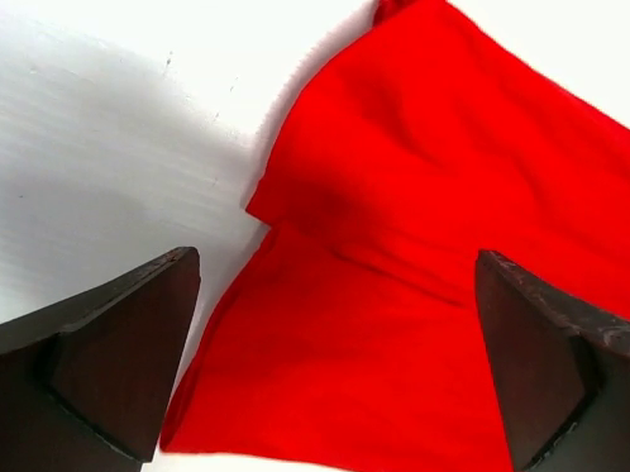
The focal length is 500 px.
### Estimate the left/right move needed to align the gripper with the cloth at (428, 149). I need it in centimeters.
Best guess: 3.9 cm to the right.

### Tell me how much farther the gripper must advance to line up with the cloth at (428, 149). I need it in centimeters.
Close to 8.2 cm.

